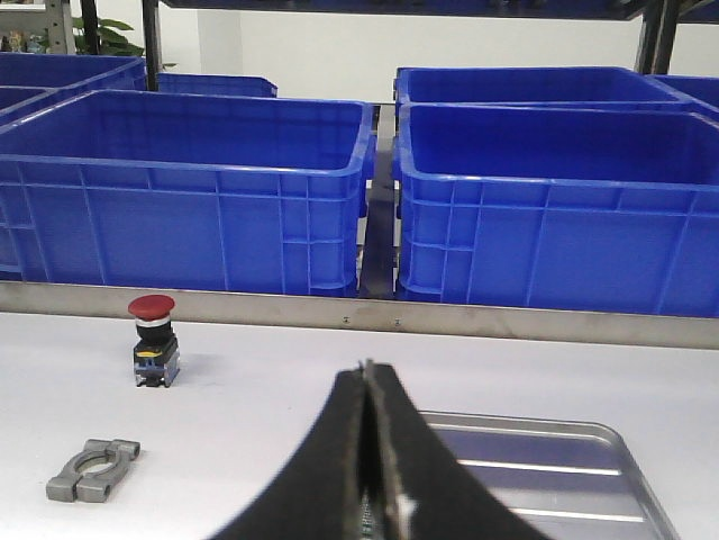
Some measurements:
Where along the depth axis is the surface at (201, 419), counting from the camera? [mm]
453 millimeters
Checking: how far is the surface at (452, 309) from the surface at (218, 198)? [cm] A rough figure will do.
27 centimeters
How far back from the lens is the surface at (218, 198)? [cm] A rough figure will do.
56 centimeters
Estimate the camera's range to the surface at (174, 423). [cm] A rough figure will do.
45 centimeters
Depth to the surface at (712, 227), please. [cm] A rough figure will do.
54 centimeters
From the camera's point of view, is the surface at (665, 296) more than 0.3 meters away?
Yes
